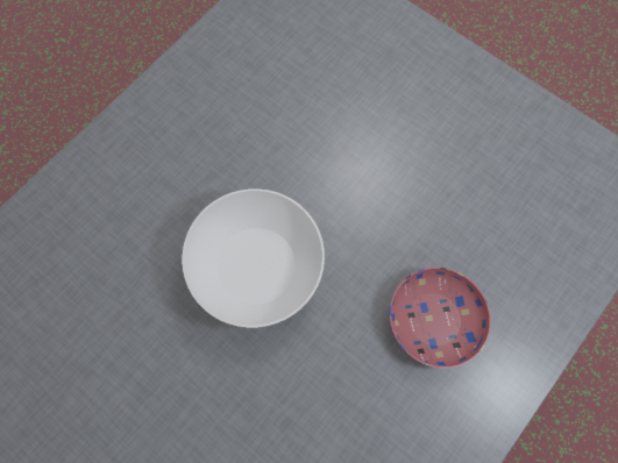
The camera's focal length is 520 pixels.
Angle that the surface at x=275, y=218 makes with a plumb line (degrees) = 41
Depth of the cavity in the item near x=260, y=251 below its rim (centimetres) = 6.7
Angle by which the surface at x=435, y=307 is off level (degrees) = 0
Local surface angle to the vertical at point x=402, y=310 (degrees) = 60
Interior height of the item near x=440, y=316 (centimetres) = 3.4
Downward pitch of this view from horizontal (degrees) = 73
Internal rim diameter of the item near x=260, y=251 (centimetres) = 20.8
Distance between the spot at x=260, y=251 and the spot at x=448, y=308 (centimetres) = 31.3
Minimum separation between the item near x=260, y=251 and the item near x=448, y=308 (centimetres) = 11.5
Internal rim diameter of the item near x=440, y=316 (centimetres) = 14.7
